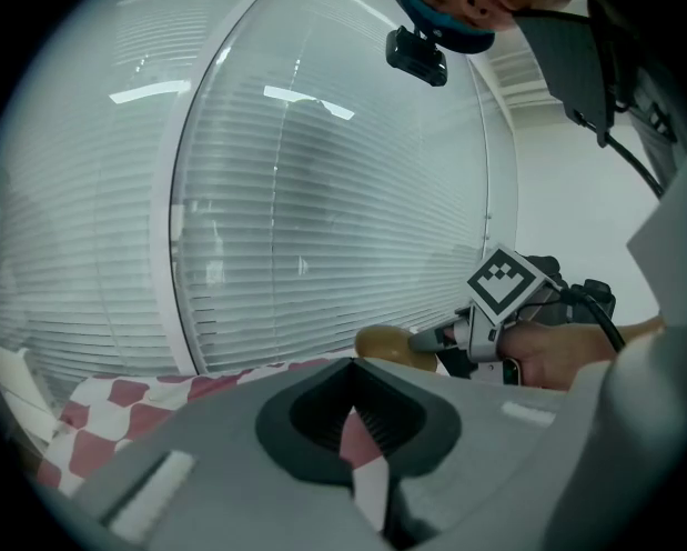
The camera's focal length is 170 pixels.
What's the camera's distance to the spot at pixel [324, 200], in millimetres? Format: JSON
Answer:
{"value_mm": 290}
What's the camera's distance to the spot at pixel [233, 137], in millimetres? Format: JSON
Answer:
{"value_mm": 192}
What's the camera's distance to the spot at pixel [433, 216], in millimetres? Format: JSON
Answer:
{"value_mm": 438}
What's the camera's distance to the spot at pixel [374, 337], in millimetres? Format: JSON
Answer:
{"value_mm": 228}
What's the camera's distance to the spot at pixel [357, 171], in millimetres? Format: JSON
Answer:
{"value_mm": 305}
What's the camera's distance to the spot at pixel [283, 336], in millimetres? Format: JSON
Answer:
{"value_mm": 307}
